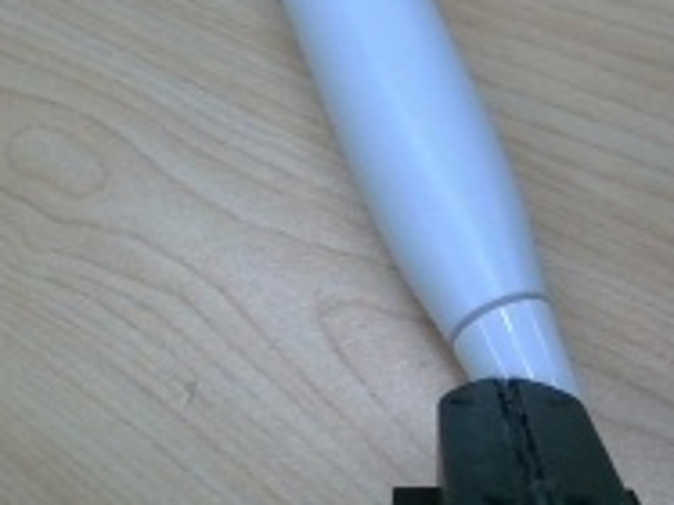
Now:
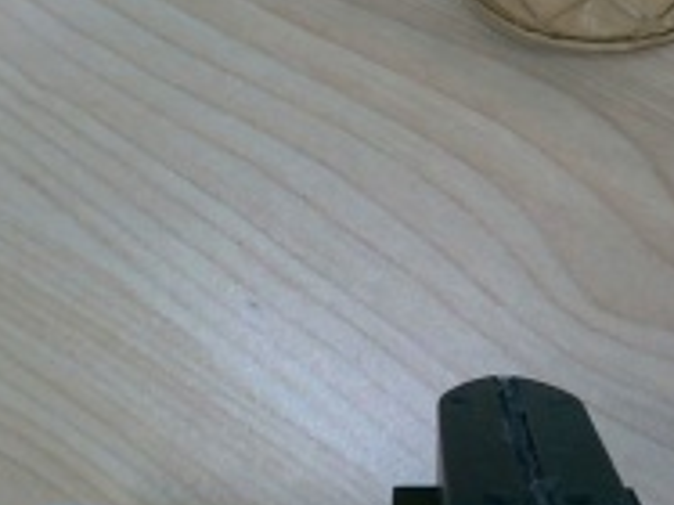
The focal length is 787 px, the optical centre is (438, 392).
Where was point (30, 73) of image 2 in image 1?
out of view
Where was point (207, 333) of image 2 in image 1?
out of view
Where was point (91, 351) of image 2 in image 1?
out of view
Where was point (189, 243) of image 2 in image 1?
out of view
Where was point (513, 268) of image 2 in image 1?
out of view
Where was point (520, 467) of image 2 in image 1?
on the gripper
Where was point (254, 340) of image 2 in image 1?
out of view
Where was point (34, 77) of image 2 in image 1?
out of view
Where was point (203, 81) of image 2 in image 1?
out of view
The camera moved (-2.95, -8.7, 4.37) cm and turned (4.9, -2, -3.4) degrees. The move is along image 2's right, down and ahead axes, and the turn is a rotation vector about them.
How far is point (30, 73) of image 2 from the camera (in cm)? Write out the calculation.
Same point in image 1: out of view, so can't triangulate
Depth by eye ≈ 18.0 cm
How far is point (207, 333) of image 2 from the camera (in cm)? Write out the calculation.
Same point in image 1: out of view, so can't triangulate
Depth by eye ≈ 14.5 cm
